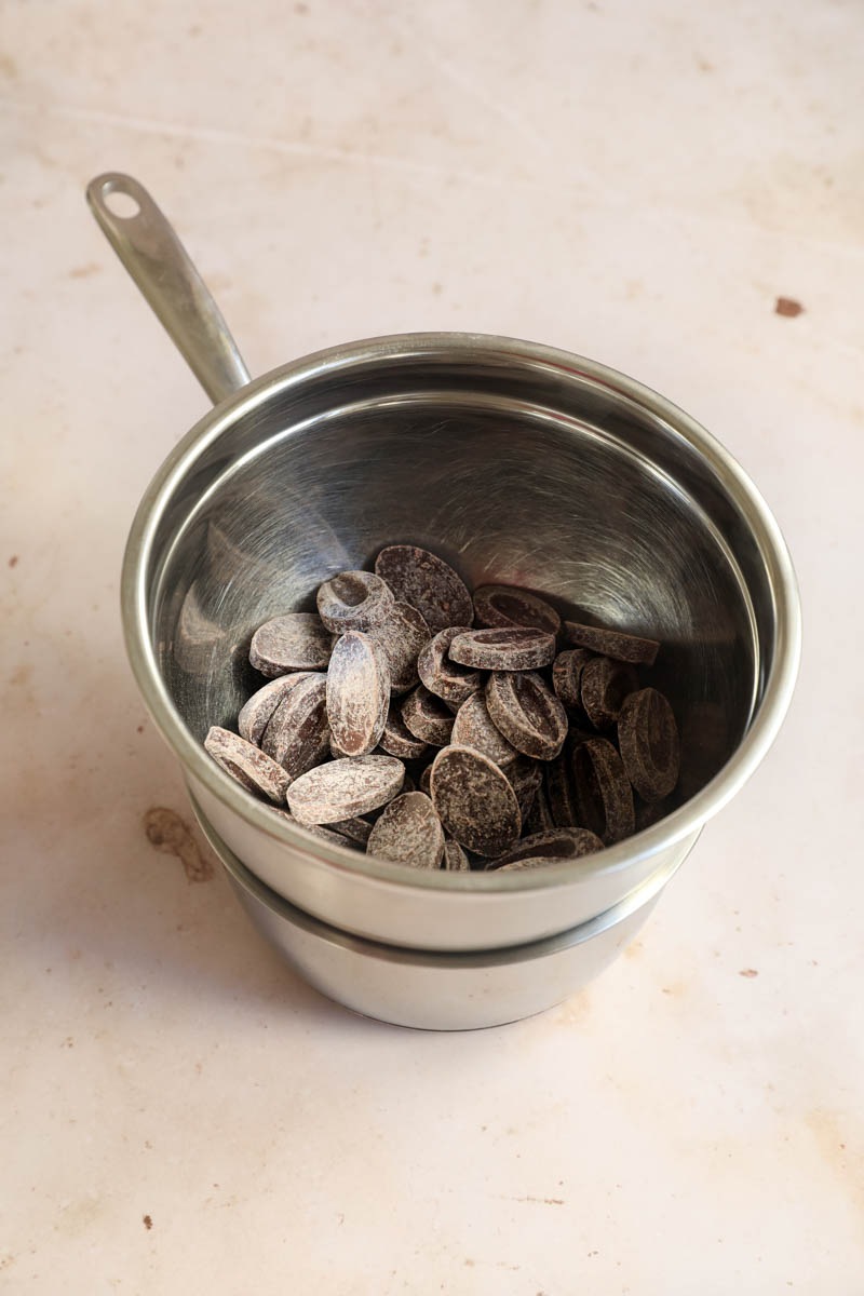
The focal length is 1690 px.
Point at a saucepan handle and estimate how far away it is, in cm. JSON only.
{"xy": [170, 283], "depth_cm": 47.3}
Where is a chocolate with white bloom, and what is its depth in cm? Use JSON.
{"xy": [358, 692], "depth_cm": 47.5}
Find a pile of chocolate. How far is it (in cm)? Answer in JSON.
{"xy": [449, 724], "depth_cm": 48.9}
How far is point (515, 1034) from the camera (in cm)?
48.3
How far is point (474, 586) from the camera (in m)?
0.531
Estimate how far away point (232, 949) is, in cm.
49.0
